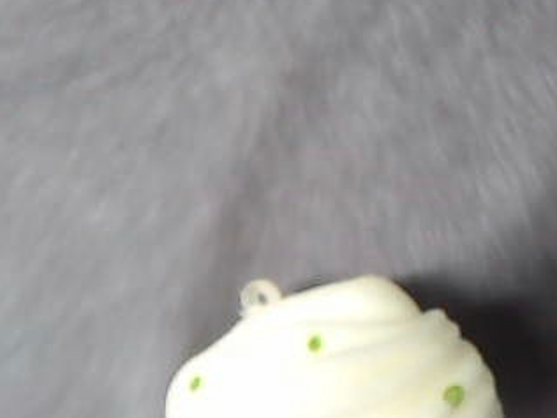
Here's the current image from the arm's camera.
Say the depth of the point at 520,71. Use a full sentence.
The depth of the point at 520,71 is 0.145 m.
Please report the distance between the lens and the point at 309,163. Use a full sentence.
The point at 309,163 lies at roughly 0.146 m from the camera.
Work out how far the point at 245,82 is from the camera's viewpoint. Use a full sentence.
The estimated depth of the point at 245,82 from the camera is 0.148 m.
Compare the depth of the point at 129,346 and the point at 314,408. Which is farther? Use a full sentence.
Depth comparison of the point at 129,346 and the point at 314,408: the farther is the point at 129,346.
